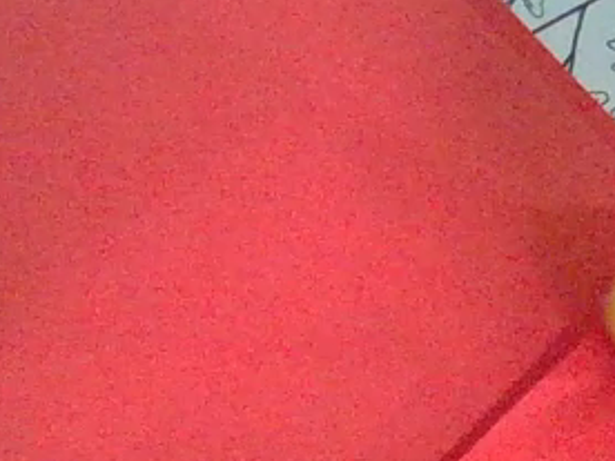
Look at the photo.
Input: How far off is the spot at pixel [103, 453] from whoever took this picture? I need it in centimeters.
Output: 9.6
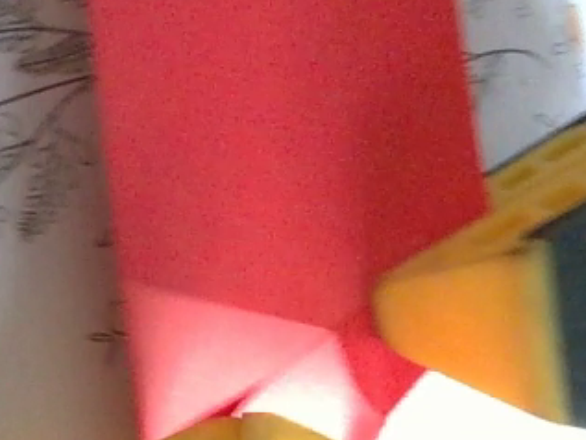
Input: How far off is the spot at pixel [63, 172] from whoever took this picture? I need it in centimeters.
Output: 9.9
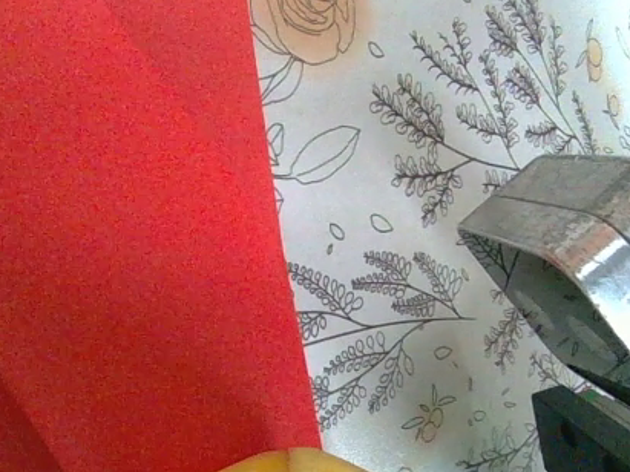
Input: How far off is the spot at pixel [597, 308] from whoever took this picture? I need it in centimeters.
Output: 8.6
